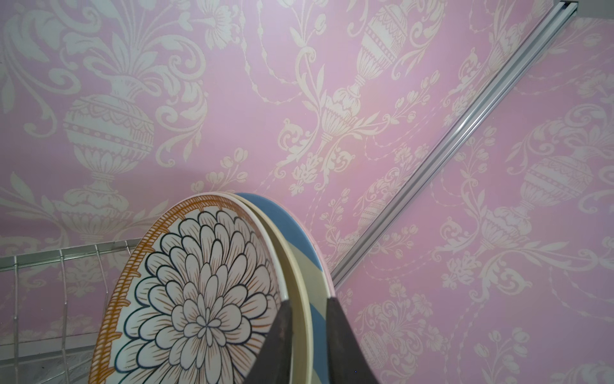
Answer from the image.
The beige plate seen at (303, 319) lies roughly 1.6 centimeters from the fingertips.
